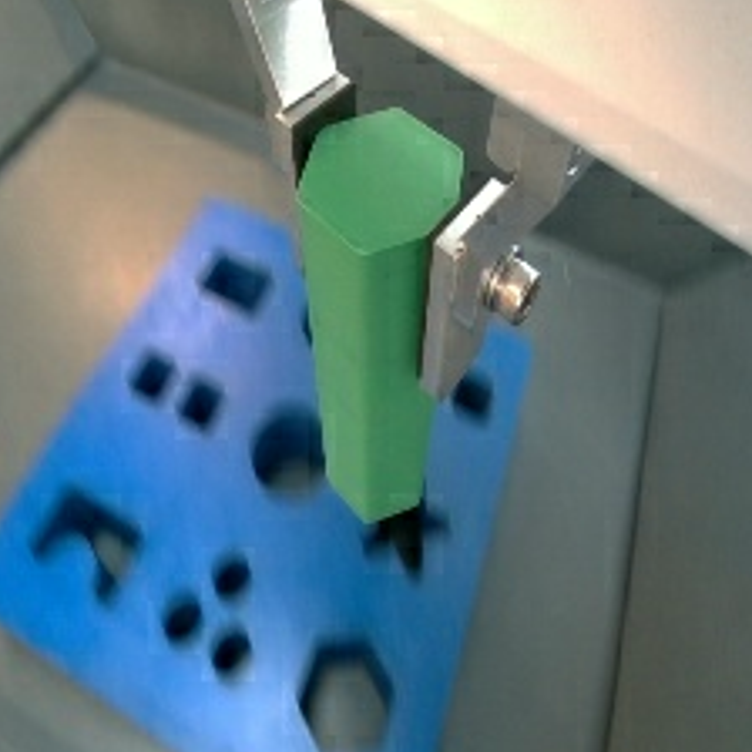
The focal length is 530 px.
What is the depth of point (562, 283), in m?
0.399
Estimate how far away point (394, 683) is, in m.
0.235
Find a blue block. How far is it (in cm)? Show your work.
Position in the image: (179, 548)
Edge pixels: (88, 385), (466, 624)
Size in pixels = sqrt((466 - 88)**2 + (624 - 385)**2) = 447 px
Actual size ~ 22.4 cm
Depth = focal length * actual size / size in pixels = 530 * 22.4 / 447 = 26.6 cm
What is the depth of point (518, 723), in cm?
27.4
